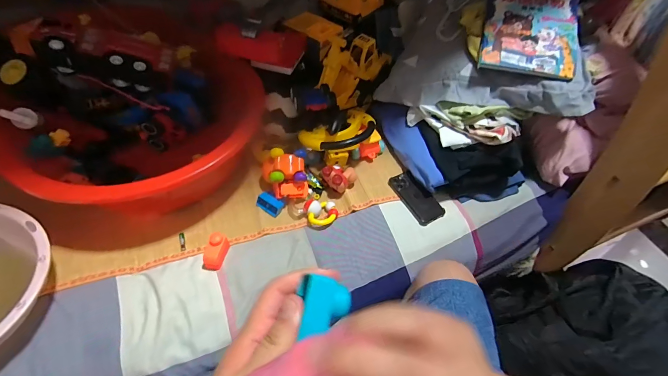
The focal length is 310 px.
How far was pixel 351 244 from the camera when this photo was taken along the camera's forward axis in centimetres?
70.0

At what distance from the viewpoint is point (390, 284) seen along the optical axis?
2.245 feet

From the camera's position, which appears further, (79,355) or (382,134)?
(382,134)

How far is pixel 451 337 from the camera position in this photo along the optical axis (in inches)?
6.65

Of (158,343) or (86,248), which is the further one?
(86,248)

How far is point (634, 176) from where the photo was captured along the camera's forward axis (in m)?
0.77

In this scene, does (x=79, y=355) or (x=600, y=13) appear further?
(x=600, y=13)

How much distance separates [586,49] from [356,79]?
1.774 ft

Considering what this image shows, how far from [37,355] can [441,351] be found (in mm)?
710

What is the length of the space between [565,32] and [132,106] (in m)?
1.05

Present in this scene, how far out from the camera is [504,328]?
0.93m

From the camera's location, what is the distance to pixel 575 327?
84.0cm

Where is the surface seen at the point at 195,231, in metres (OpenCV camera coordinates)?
(-0.309, 0.096, 0.691)

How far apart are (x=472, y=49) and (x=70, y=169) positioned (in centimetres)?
97.2

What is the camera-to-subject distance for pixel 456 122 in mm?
724

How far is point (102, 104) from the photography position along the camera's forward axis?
775 mm

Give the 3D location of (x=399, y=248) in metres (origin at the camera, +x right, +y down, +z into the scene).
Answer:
(0.149, 0.138, 0.702)

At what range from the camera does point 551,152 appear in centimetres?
75.3

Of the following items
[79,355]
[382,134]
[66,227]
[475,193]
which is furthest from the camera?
[382,134]

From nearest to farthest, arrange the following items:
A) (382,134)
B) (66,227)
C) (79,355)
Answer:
(79,355) < (66,227) < (382,134)

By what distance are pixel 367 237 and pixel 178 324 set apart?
41.1 centimetres

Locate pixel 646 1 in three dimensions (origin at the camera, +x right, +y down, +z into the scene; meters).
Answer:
(0.810, -0.483, 0.801)

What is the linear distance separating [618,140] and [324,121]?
2.343ft
